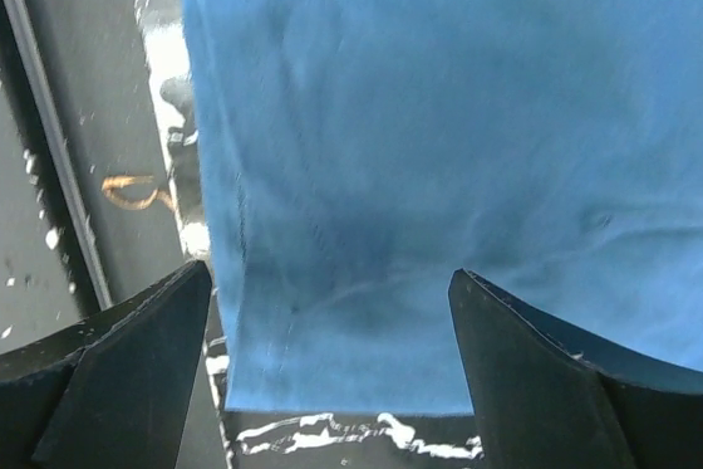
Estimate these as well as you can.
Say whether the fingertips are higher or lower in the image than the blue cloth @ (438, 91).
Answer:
lower
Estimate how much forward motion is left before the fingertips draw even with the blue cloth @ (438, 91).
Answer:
1.5 in
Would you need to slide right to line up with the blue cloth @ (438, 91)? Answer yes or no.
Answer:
yes
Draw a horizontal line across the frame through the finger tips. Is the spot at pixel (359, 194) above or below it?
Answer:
above
